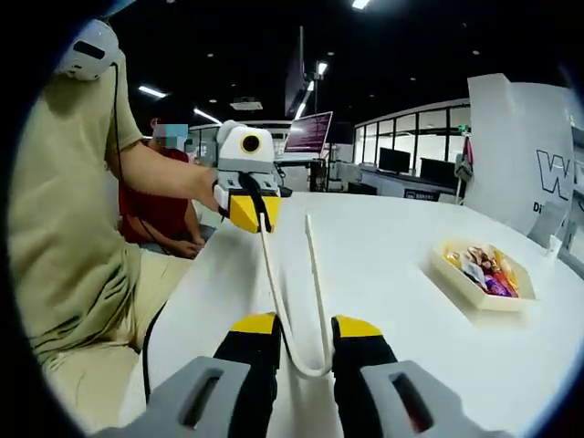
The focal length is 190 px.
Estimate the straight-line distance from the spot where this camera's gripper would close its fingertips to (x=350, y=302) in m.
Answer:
0.073

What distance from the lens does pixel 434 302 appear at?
0.174 metres

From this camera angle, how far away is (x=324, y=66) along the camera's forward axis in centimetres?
232.9

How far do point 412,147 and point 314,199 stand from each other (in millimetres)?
4409

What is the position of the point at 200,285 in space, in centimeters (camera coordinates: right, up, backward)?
(-11.7, -6.4, -19.1)

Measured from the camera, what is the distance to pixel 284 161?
2.457ft

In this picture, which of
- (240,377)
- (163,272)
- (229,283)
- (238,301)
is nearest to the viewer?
(240,377)

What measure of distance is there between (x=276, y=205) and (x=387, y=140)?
5.635 meters

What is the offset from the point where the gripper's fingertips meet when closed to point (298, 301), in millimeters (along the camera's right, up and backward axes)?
(-15, -18, -57)

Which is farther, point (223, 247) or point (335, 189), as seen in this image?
point (335, 189)

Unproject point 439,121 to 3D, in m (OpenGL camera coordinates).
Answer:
(2.804, 2.196, -2.749)

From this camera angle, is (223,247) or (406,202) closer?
(223,247)

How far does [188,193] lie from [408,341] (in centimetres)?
38.8

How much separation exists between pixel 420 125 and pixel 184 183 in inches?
187.87

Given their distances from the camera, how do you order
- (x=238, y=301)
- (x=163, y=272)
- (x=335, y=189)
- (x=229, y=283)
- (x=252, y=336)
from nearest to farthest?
1. (x=252, y=336)
2. (x=238, y=301)
3. (x=229, y=283)
4. (x=163, y=272)
5. (x=335, y=189)

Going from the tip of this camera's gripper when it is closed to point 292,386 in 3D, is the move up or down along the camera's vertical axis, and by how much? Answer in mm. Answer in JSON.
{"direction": "down", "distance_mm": 52}

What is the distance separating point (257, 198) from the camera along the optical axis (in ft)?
0.667

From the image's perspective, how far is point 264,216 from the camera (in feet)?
0.569

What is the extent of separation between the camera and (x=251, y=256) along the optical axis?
26.1 centimetres

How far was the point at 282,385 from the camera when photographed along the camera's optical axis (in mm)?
98

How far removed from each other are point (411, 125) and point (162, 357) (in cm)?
515.2

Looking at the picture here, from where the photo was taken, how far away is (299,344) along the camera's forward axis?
0.443ft

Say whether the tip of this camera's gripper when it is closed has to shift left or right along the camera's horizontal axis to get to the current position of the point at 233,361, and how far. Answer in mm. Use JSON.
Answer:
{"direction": "left", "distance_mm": 37}

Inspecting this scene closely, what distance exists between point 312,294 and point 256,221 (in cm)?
9.6

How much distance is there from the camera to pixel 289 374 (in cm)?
10.8

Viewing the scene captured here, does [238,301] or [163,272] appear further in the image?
[163,272]

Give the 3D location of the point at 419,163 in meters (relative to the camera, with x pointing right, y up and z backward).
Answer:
(2.619, 1.460, -3.580)
